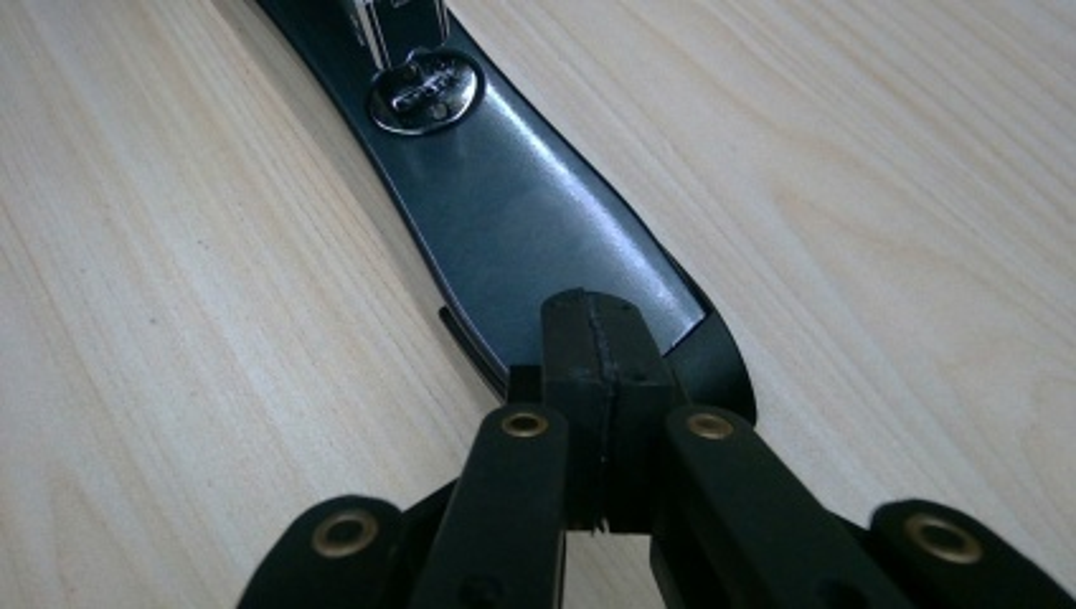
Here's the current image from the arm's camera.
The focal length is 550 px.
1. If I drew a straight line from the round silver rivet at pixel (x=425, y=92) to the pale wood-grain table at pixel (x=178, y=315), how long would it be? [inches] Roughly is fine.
3
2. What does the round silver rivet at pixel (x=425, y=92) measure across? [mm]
28
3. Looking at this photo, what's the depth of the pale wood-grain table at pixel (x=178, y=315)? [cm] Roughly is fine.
13
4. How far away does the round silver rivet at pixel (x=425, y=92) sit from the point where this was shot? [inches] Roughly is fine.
5
